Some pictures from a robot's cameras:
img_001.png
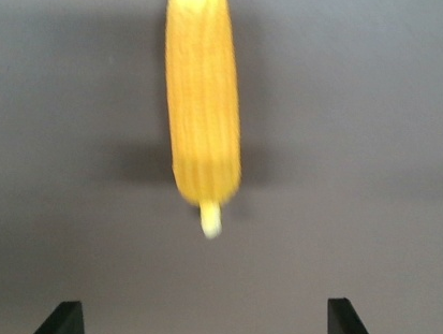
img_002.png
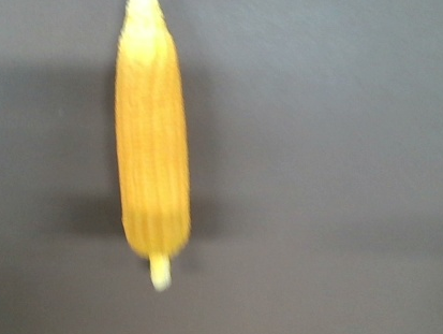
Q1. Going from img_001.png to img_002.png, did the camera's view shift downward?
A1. no

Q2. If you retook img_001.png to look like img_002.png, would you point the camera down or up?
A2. up

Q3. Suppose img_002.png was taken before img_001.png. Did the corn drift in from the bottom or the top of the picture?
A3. the bottom

